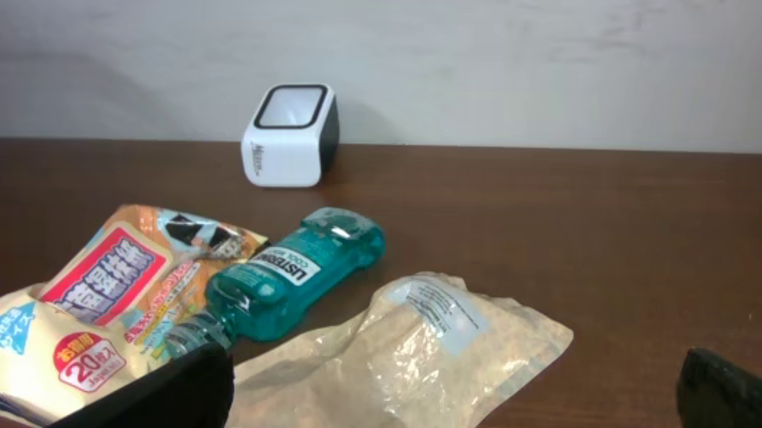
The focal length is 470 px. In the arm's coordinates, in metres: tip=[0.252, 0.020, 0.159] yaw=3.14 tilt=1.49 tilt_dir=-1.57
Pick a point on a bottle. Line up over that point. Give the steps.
Bottle: at (260, 293)
Going straight down, the gripper lands: below the image
Offset right in the image ≈ -0.138 m
Offset up in the image ≈ 0.182 m
Image right, in the arm's axes = (cos(yaw), sin(yaw)) = (cos(3.14), sin(3.14)) = (-1.000, 0.002)
Image up, in the arm's axes = (-sin(yaw), cos(yaw)) = (-0.002, -1.000)
Move = offset right * image right + offset up * image up = -0.138 * (-1.000, 0.002) + 0.182 * (-0.002, -1.000) = (0.138, -0.182) m
Goal = tip + move = (0.252, 0.020) + (0.138, -0.182) = (0.390, -0.162) m
Distance to move = sqrt(0.138^2 + (-0.182)^2) = 0.228 m
Lined up already (within 0.02 m)? 0.228 >= 0.02, so no
